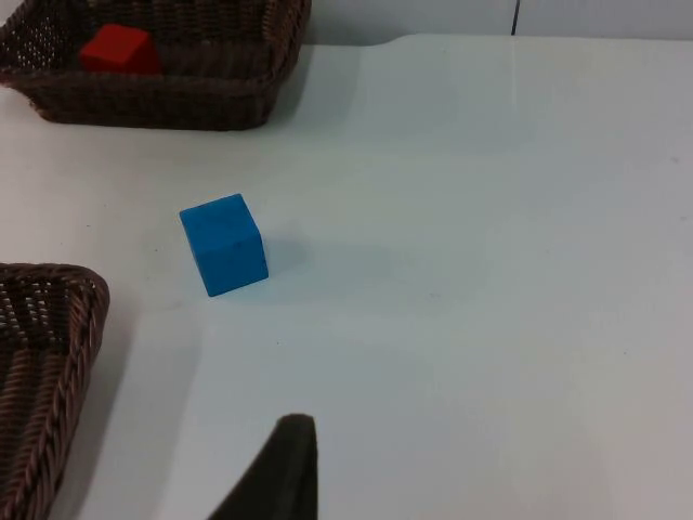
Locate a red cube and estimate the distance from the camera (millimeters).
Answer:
[117, 49], 612 millimeters

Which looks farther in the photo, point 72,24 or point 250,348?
point 72,24

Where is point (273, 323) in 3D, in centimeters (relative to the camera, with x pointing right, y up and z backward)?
(-5.3, -3.3, -48.6)

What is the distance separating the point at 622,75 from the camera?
0.67m

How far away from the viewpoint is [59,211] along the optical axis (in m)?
0.57

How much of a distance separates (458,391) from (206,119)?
353 millimetres

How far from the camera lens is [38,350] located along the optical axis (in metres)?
0.47

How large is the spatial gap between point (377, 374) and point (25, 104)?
0.48 metres

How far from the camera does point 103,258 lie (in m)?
0.54

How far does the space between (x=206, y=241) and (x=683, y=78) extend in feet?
1.66

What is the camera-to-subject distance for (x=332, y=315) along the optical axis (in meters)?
0.49

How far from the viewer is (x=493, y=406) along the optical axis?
0.43 m

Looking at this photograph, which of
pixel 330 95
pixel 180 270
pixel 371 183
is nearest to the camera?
pixel 180 270

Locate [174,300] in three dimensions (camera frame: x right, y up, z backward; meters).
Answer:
(-0.129, -0.017, -0.503)

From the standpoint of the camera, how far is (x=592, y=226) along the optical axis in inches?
21.07

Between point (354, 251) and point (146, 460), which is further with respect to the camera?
point (354, 251)

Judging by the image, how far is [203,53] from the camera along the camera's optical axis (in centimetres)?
70.3

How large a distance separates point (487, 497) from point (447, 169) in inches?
11.78
